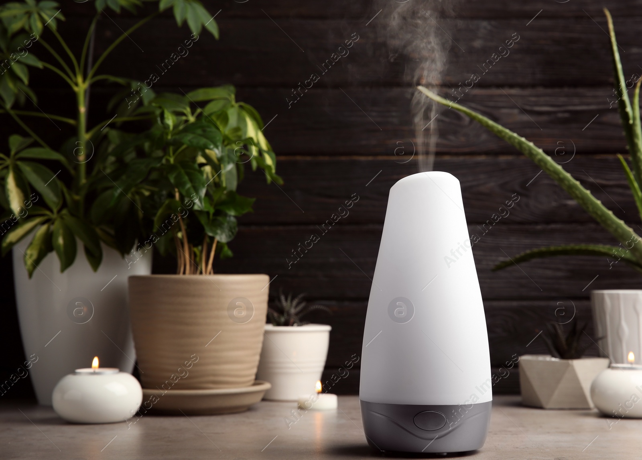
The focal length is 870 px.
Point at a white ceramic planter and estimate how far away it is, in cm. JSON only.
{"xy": [74, 314], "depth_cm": 111.3}
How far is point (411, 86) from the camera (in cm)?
129.2
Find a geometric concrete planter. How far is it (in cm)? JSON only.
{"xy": [558, 381], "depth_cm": 110.2}
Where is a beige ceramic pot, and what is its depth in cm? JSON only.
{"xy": [198, 329], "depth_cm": 104.8}
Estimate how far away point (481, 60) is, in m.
1.297
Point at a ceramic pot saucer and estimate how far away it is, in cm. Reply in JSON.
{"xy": [205, 399], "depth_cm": 104.6}
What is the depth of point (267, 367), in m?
1.161
